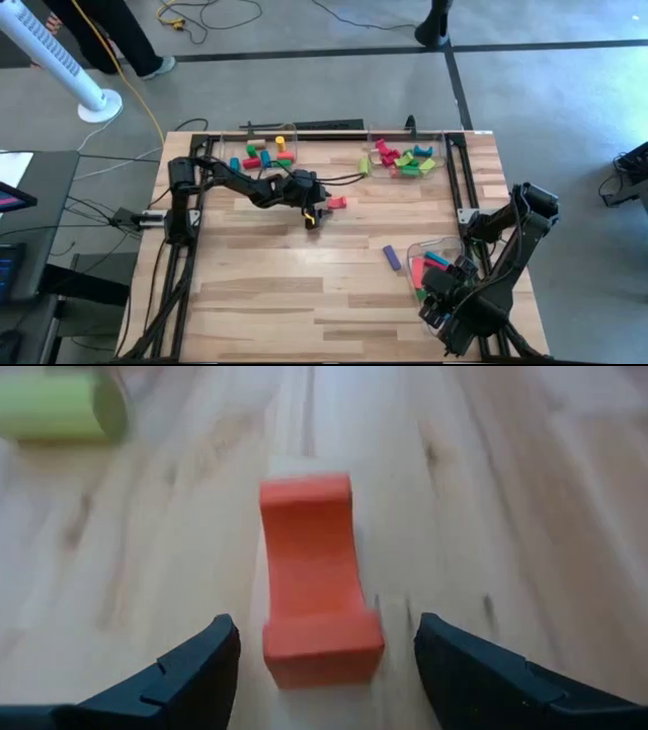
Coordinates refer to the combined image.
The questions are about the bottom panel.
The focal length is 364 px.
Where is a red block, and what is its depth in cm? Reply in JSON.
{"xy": [317, 578], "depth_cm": 11.2}
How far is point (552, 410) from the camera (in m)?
0.17
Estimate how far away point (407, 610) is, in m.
0.12
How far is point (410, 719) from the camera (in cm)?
10.5
